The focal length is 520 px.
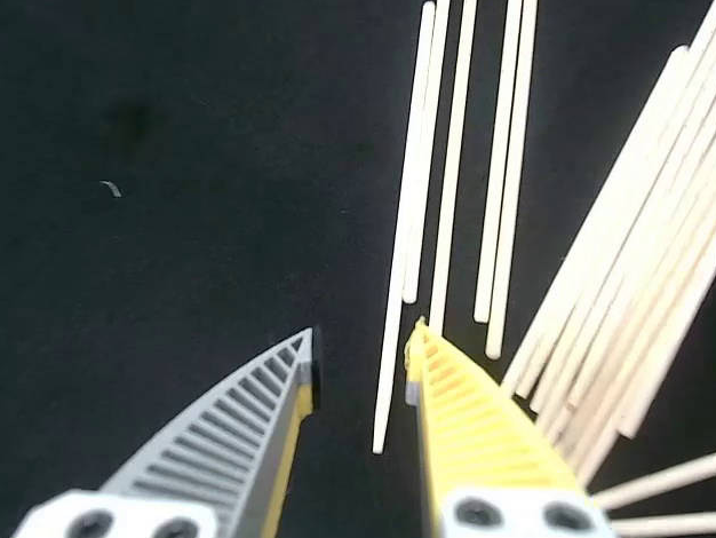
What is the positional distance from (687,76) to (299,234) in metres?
0.171

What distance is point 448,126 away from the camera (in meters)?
0.224

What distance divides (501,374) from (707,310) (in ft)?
0.273

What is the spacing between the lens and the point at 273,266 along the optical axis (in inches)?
8.89

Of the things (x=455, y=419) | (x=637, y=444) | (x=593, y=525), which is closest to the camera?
(x=593, y=525)

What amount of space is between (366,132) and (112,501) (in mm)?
184

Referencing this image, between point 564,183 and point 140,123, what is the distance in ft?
0.625

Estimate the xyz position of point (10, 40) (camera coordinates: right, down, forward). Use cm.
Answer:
(-16.9, -11.1, 24.7)

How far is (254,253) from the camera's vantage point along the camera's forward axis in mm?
227

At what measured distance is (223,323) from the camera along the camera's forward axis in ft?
0.739

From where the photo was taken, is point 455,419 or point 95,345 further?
point 95,345

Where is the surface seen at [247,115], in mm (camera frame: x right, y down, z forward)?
(-50, -70, 234)

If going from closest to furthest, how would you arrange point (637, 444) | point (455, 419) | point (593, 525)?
point (593, 525)
point (455, 419)
point (637, 444)

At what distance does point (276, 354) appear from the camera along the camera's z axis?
0.386ft

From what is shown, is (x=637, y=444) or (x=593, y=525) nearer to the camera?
(x=593, y=525)

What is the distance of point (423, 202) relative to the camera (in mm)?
221

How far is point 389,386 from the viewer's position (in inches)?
8.39

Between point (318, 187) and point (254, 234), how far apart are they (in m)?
0.035

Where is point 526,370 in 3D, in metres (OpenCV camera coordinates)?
(0.066, 0.039, 0.205)

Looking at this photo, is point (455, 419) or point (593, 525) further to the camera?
point (455, 419)

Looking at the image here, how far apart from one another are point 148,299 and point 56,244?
0.167 ft

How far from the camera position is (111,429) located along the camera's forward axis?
22.2 centimetres

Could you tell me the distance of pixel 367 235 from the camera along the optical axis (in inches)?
8.77
